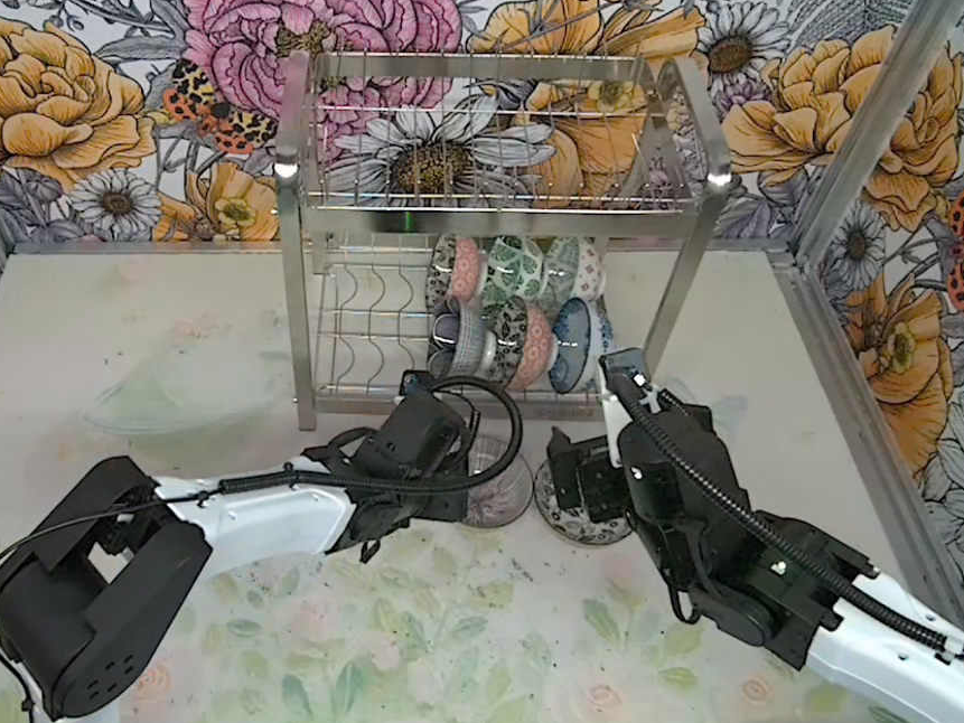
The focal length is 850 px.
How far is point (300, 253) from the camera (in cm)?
81.9
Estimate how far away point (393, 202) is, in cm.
121.0
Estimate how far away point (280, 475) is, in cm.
61.9
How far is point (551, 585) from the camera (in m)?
0.919
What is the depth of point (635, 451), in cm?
58.2
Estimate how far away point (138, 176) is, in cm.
117.1
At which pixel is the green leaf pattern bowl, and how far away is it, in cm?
(512, 261), 112.8 cm
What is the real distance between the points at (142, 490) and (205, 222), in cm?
76.0
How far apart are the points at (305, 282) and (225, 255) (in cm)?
42.2
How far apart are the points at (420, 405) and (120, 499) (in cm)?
29.3
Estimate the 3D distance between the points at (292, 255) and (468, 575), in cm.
39.8
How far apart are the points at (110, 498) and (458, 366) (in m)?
0.530
